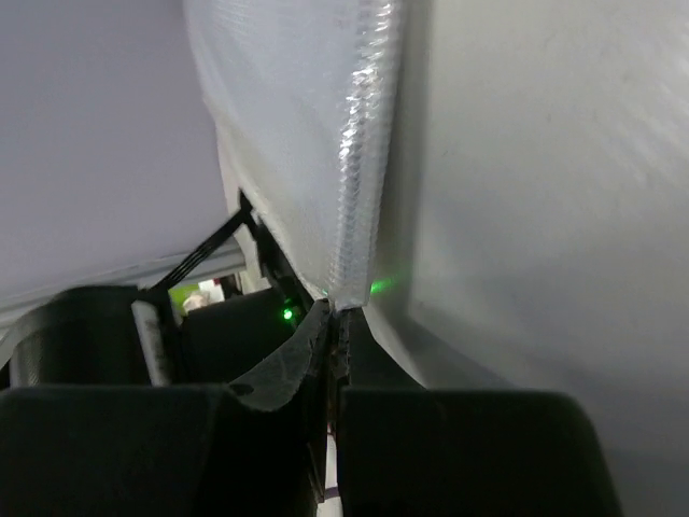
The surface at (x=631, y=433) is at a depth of 0.065m.
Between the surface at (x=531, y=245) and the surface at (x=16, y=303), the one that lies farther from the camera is the surface at (x=16, y=303).
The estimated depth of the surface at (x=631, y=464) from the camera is 0.066m.
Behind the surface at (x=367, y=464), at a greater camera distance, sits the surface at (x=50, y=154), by 0.386m.
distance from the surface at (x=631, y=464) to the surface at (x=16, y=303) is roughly 0.622m
